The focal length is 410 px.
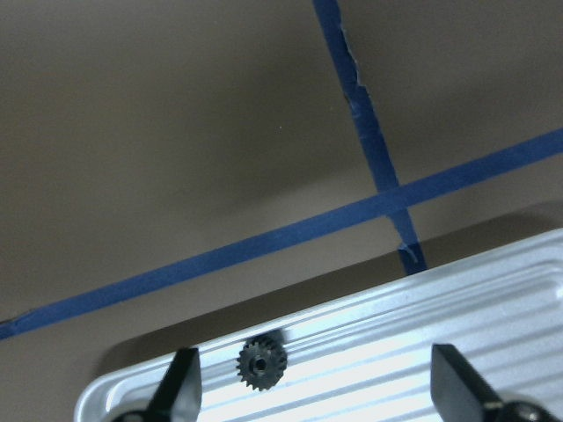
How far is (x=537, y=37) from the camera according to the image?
16.9 centimetres

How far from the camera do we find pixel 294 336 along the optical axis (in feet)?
0.617

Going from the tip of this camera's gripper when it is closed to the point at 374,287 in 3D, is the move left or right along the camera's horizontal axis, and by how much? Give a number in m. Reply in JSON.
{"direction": "right", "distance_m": 0.029}

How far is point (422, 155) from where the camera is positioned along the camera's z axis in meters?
0.177

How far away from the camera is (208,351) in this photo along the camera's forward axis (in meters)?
0.192

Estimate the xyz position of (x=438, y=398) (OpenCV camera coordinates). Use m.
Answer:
(0.053, 0.066, 0.141)

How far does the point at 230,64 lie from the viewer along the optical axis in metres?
0.186

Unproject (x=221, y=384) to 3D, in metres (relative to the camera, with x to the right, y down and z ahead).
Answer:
(-0.031, 0.085, 0.194)

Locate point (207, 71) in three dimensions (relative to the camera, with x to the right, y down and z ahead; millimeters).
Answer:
(-37, -63, 188)

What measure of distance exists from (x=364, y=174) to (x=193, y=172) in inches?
3.11

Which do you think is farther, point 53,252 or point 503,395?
point 53,252

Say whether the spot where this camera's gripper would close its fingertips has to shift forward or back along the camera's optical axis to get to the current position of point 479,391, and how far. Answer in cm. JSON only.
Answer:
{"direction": "back", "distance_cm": 4.6}

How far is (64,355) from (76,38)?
0.158 meters

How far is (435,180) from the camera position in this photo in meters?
0.177

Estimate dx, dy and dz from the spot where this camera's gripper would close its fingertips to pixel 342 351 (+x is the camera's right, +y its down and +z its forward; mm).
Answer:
(15, 5, 26)

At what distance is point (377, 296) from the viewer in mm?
180

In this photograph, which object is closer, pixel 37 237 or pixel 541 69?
pixel 541 69

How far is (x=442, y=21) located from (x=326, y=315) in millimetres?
138

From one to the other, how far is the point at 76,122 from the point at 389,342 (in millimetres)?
181

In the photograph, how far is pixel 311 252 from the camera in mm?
186

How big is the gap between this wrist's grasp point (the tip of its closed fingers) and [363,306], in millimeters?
36

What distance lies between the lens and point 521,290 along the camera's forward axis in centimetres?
17.4

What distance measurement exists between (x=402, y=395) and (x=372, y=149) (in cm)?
11.2

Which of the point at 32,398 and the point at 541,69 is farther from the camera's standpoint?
the point at 32,398
